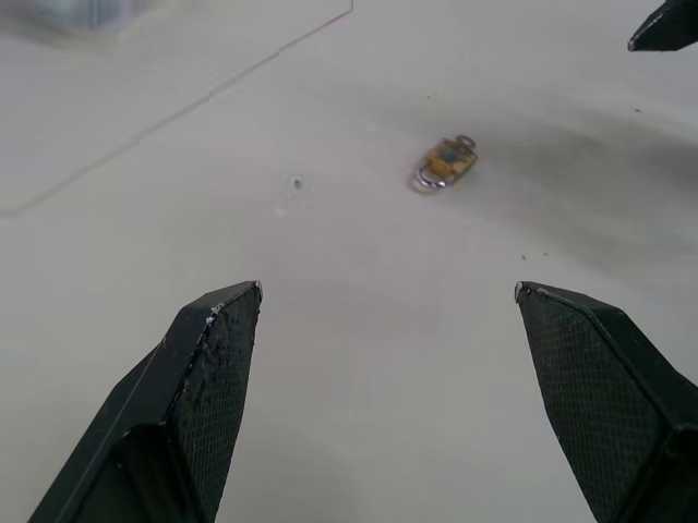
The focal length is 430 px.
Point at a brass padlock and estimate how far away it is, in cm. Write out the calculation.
Location: (452, 158)
Endpoints: (430, 150), (460, 179)
Apparent span = sqrt((460 - 430)**2 + (179 - 150)**2) = 42 px
Actual span ~ 2.4 cm
Depth = focal length * actual span / apparent span = 430 * 2.4 / 42 = 24.6 cm
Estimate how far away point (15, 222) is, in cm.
18.8
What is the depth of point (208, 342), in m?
0.07
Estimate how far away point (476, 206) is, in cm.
22.7
